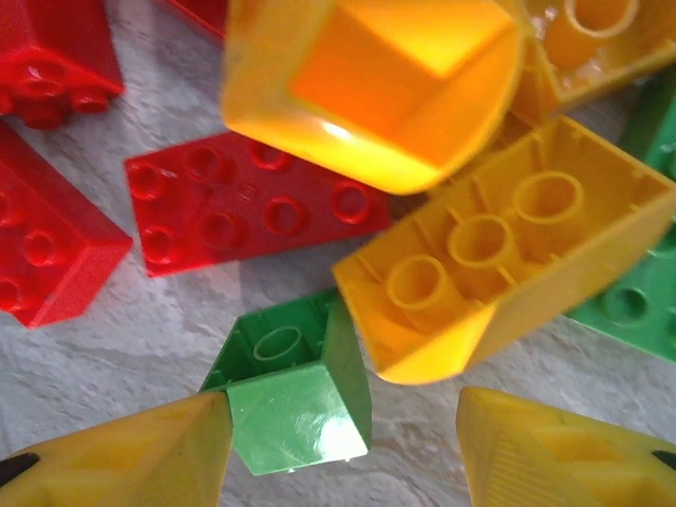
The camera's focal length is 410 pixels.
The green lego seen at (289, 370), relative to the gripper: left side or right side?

left

